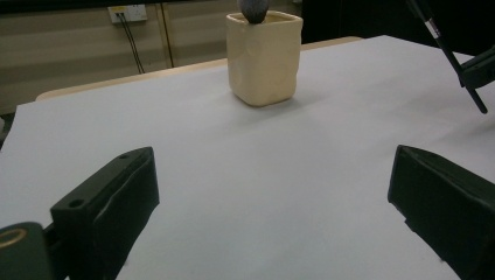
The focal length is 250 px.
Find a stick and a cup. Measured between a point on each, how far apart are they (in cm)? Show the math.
Stick: pixel (450, 55), depth: about 25.2 cm
Cup: pixel (265, 60), depth: about 30.9 cm
Gap in the image plane: about 18.2 cm
Depth gap = 30.9 - 25.2 = 5.7 cm
Straight-line distance = sqrt(gap in the image plane^2 + depth gap^2) = sqrt(18.2^2 + 5.7^2) = 19.1 cm
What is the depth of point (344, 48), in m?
0.580
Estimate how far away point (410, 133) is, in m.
0.299
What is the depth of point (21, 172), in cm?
25.2
